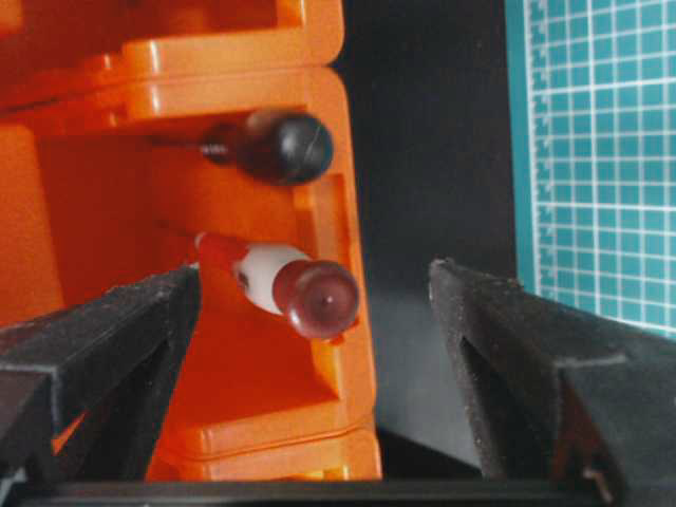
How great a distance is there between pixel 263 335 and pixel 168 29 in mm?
141

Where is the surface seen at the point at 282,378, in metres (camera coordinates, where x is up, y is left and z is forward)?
(-0.041, 0.014, 0.215)

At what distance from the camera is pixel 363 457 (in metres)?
0.20

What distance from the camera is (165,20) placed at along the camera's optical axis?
0.29 metres

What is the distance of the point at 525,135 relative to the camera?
1.027ft

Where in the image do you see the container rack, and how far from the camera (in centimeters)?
(254,127), 17.4 centimeters

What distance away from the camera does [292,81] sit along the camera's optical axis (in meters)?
0.19

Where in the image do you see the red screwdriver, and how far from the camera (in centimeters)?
(302, 289), 16.2 centimeters

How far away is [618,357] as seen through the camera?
0.09m

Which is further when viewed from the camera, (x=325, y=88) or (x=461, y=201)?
(x=461, y=201)

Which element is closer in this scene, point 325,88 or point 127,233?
point 325,88

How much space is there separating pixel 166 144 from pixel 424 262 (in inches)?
6.14

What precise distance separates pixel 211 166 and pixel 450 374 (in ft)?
0.59

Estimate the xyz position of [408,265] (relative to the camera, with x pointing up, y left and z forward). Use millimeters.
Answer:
(-9, -48, 387)

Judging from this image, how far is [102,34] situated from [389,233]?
0.614 feet

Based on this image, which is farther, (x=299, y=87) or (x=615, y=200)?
(x=615, y=200)

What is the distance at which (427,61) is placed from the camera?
0.35 metres

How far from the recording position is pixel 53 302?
6.47 inches

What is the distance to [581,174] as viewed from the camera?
0.29m
